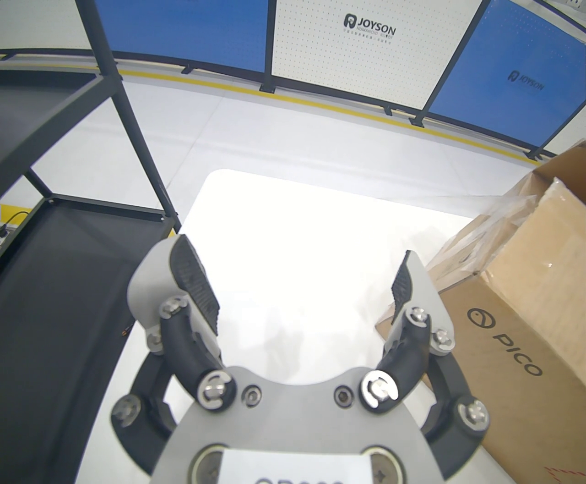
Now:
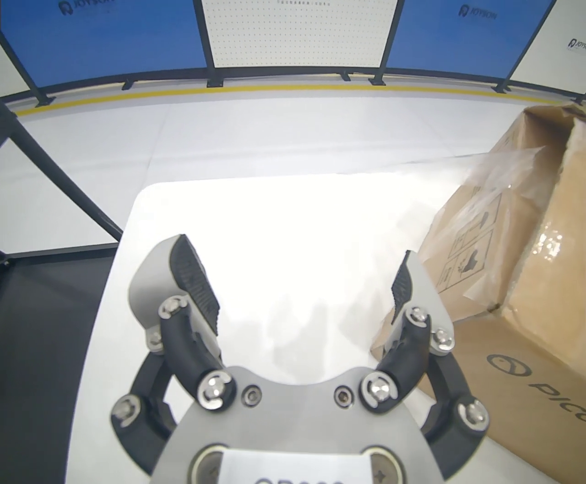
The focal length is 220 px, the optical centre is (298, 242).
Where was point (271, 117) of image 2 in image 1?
[312, 132]
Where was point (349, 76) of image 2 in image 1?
[392, 111]
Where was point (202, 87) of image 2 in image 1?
[254, 89]
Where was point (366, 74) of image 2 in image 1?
[408, 113]
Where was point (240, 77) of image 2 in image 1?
[291, 89]
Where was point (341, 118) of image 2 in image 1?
[376, 148]
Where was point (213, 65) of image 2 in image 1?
[270, 72]
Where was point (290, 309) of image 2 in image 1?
[321, 299]
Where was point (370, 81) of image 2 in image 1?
[410, 120]
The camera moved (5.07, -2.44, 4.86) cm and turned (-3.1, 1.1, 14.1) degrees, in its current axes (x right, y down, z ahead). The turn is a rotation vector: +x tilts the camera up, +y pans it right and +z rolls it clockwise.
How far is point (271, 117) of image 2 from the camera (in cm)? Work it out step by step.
Match in image 1: (312, 132)
Lens distortion: small
With the camera's turn undone = (312, 132) rotated by (3.1, -1.1, -14.1) degrees = (279, 117)
Shift in x = 279 − 271 = 8 px, too small to triangulate
Depth by eye ≈ 158.8 cm
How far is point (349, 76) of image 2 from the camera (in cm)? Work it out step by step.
Match in image 1: (392, 111)
Lens distortion: small
With the camera's turn undone = (392, 111) rotated by (3.1, -1.1, -14.1) degrees = (353, 76)
Shift in x = 353 − 349 = 4 px, too small to triangulate
Depth by eye ≈ 197.6 cm
